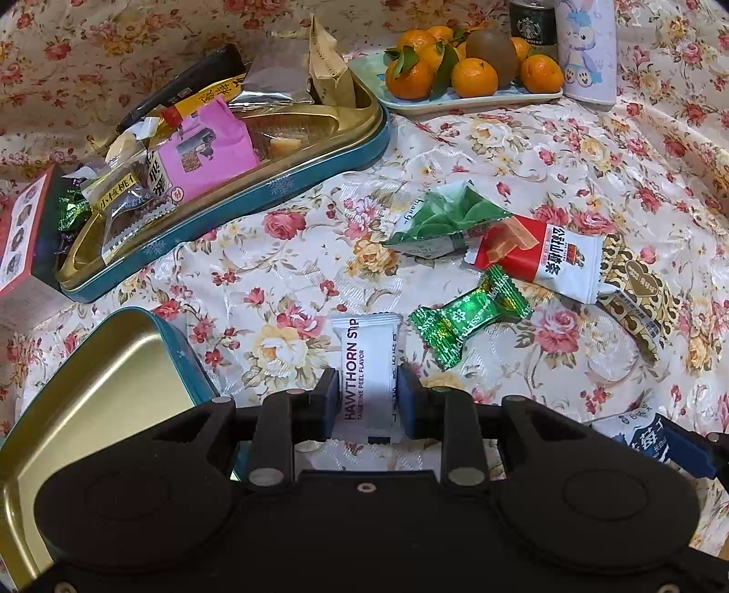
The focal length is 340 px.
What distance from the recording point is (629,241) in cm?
17.9

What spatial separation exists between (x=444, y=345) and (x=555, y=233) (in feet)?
0.32

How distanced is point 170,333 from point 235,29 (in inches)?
11.40

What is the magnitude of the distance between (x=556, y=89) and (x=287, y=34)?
26.7 centimetres

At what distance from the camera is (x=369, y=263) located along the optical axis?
19.6 centimetres

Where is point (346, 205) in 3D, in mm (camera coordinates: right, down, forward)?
(-13, -58, 209)

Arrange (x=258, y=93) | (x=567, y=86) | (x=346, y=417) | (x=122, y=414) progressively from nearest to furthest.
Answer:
(x=346, y=417), (x=122, y=414), (x=258, y=93), (x=567, y=86)

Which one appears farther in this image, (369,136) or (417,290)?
(369,136)

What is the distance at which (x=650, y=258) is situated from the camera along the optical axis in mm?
172

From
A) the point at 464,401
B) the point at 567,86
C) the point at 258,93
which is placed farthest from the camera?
the point at 567,86

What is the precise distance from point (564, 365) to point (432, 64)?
0.819 feet

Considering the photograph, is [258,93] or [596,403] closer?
[596,403]

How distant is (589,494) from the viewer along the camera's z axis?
0.154ft

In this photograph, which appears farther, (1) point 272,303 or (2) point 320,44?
(2) point 320,44

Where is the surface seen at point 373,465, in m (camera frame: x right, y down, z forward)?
(0.002, 0.079, 0.147)

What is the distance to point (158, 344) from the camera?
18.8 centimetres

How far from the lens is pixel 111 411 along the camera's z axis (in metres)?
0.17

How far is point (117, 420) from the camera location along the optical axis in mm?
169

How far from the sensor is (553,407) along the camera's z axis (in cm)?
14.8

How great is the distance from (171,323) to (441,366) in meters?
0.17

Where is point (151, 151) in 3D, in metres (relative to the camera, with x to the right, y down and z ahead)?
(-0.164, -0.110, 0.202)

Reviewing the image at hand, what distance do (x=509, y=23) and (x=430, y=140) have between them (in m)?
0.23

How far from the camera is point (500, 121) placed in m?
0.23
